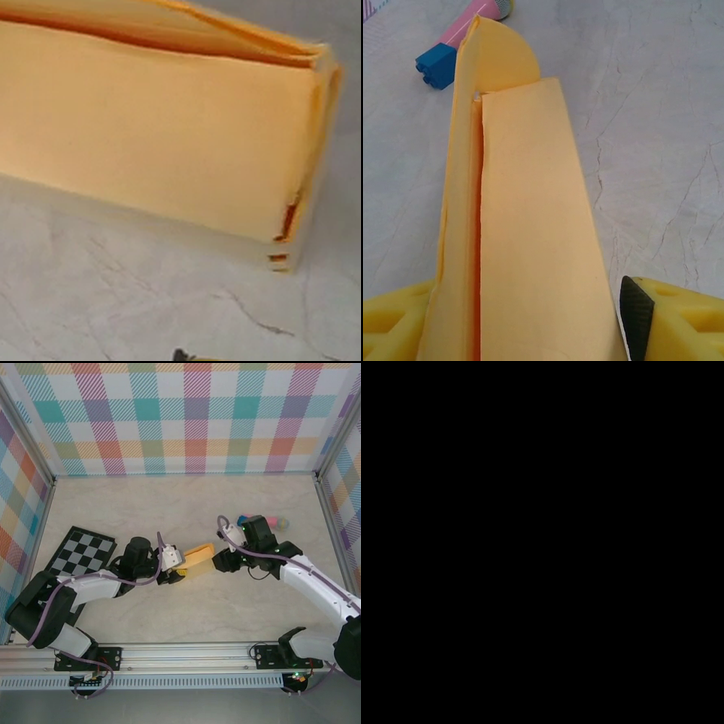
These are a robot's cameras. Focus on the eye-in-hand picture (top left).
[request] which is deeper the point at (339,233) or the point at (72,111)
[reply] The point at (339,233)
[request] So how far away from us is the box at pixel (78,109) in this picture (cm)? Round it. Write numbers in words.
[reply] Fourteen centimetres
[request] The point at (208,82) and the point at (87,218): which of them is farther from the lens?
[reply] The point at (87,218)
